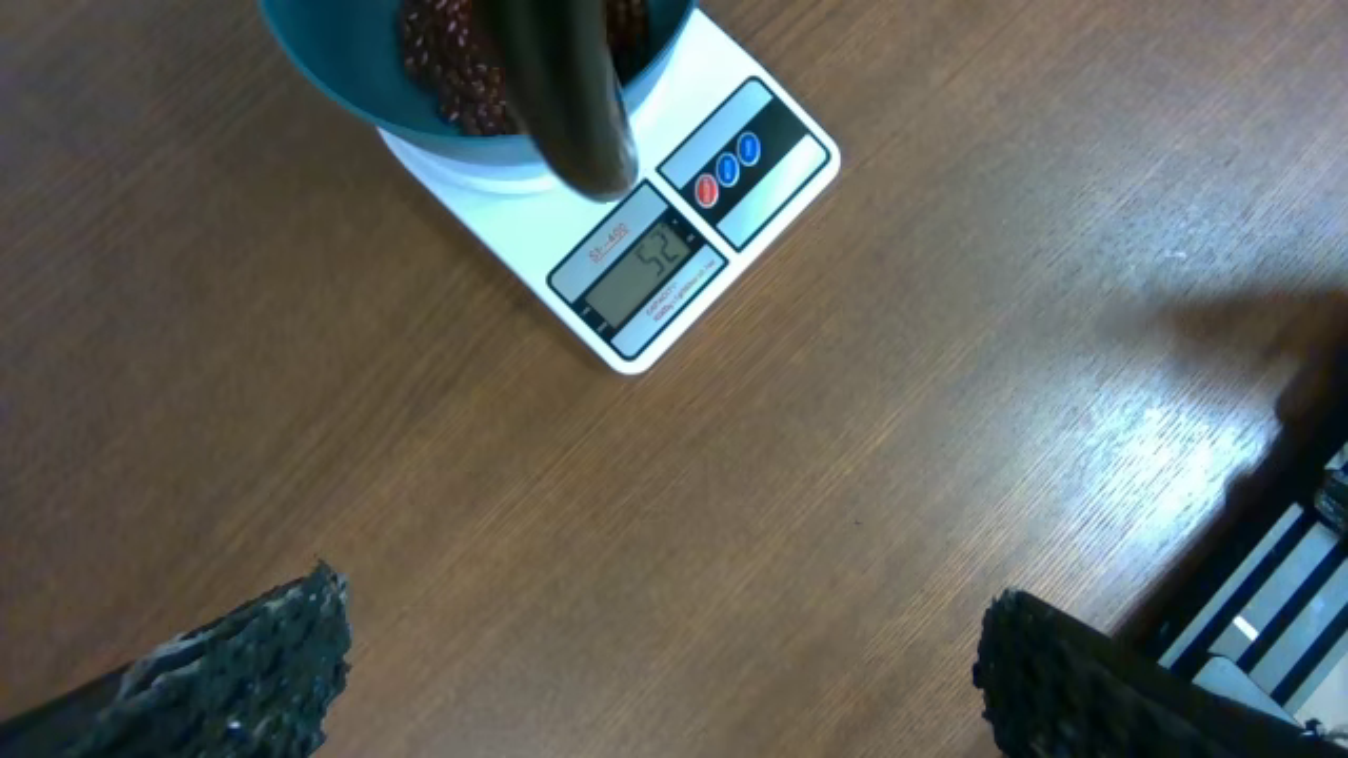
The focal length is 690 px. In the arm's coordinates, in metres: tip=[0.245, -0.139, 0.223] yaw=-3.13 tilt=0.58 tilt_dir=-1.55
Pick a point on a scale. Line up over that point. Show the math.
Scale: pixel (628, 262)
Where the gripper would land: (674, 511)
Offset right in the picture ≈ -0.023 m
Offset up in the picture ≈ 0.115 m
Picture right, in the arm's axes = (cos(yaw), sin(yaw)) = (cos(-3.13), sin(-3.13)) = (-1.000, -0.012)
Picture up, in the arm's axes = (-sin(yaw), cos(yaw)) = (0.012, -1.000)
Move = offset right * picture right + offset up * picture up = -0.023 * (-1.000, -0.012) + 0.115 * (0.012, -1.000) = (0.024, -0.115) m
Target = tip + move = (0.245, -0.139) + (0.024, -0.115) = (0.269, -0.254) m
Length of the move = sqrt(0.024^2 + (-0.115)^2) = 0.117 m
Lined up before moving (within 0.02 m)? 0.117 >= 0.02, so no
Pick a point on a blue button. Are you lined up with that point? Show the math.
Blue button: pixel (746, 146)
Where the gripper would land: (674, 511)
Offset right in the picture ≈ 0.032 m
Offset up in the picture ≈ 0.173 m
Picture right, in the arm's axes = (cos(yaw), sin(yaw)) = (cos(-3.13), sin(-3.13)) = (-1.000, -0.012)
Picture up, in the arm's axes = (-sin(yaw), cos(yaw)) = (0.012, -1.000)
Move = offset right * picture right + offset up * picture up = 0.032 * (-1.000, -0.012) + 0.173 * (0.012, -1.000) = (-0.030, -0.173) m
Target = tip + move = (0.245, -0.139) + (-0.030, -0.173) = (0.215, -0.312) m
Length of the move = sqrt((-0.030)^2 + (-0.173)^2) = 0.176 m
Lined up (within 0.02 m)? 0.176 >= 0.02, so no
